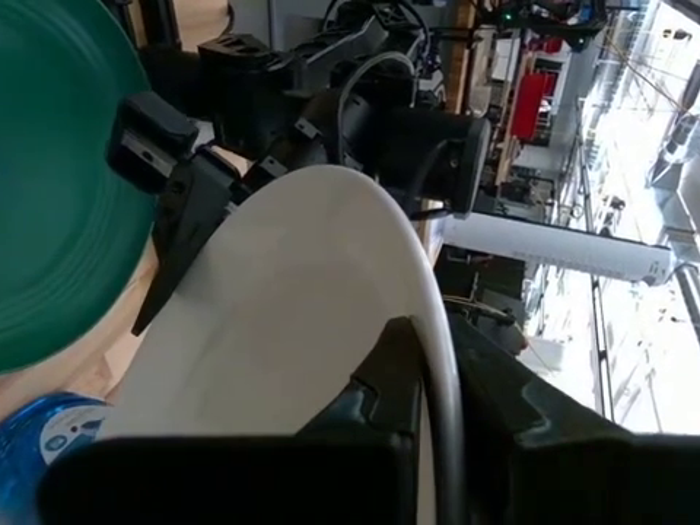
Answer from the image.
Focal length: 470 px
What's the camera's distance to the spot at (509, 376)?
7.2 cm
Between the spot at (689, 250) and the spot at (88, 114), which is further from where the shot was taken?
the spot at (689, 250)
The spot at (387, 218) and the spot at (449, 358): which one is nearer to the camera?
the spot at (449, 358)
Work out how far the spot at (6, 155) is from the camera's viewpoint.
31.7 cm
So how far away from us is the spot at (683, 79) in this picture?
438.0 cm
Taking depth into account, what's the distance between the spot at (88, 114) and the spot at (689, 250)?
511.5 cm
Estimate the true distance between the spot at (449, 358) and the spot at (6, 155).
34.8 cm
